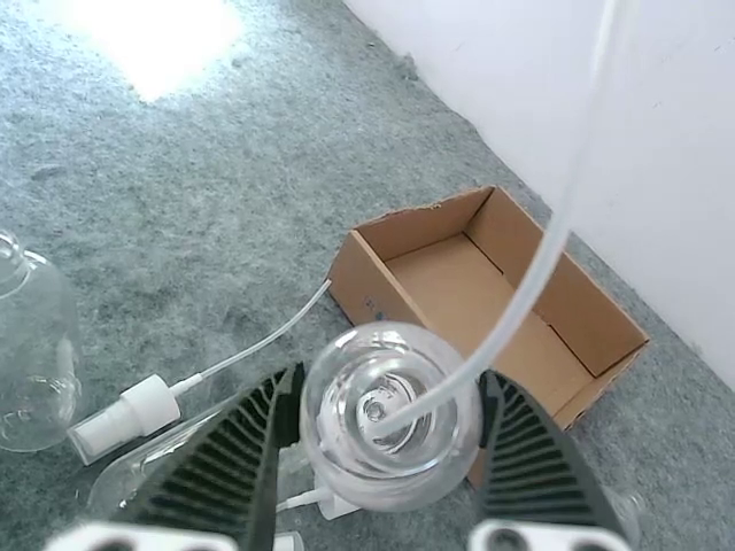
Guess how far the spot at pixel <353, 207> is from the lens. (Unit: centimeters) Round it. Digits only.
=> 43
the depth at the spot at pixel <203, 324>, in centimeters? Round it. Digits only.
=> 31
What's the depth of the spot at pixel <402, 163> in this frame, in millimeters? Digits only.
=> 499
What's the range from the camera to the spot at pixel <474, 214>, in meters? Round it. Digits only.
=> 0.44
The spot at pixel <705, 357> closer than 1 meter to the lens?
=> Yep.
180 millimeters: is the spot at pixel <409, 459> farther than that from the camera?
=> Nope.
